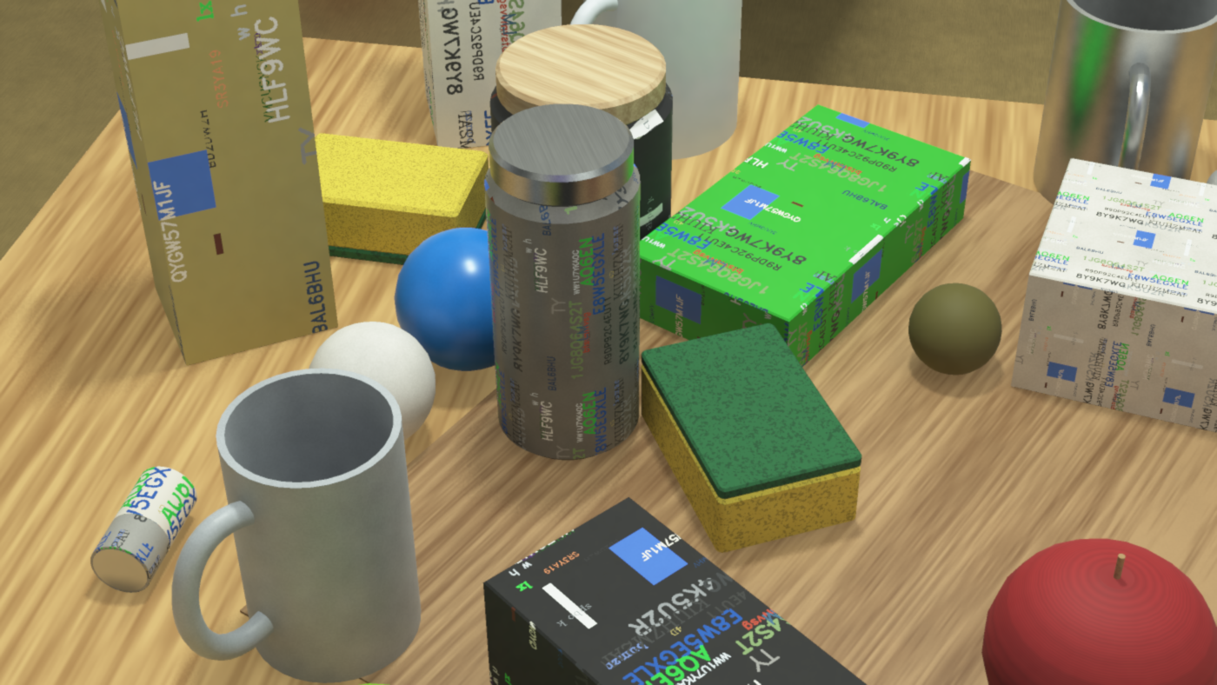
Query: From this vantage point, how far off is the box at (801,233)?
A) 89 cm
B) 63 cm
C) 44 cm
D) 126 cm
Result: A) 89 cm
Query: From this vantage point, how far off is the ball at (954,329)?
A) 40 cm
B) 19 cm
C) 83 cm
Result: C) 83 cm
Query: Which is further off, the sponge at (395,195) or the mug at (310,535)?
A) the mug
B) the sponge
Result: B) the sponge
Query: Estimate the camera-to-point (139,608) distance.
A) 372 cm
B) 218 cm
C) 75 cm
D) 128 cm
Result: C) 75 cm
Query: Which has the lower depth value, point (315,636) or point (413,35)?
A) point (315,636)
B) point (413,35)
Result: A) point (315,636)
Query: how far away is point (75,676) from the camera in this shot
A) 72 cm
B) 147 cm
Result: A) 72 cm
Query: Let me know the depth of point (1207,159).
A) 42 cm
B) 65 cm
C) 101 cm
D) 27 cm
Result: C) 101 cm
